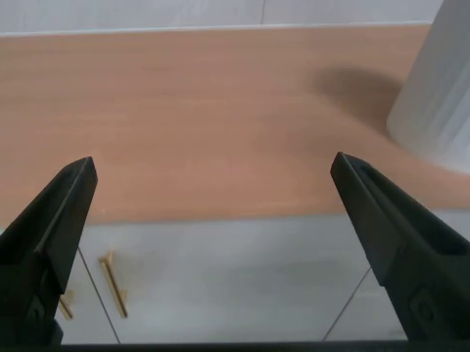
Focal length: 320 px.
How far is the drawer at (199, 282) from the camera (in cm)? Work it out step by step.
True size ≈ 34.5 cm
Endpoints: (97, 287), (363, 275)
Apparent size = sqrt((363 - 97)^2 + (287 - 275)^2) = 266 px
Depth = focal length * true size / apparent size = 320 * 34.5 / 266 = 41.5 cm
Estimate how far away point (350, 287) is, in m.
0.446
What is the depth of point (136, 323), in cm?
49.6
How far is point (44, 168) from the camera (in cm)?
35.8
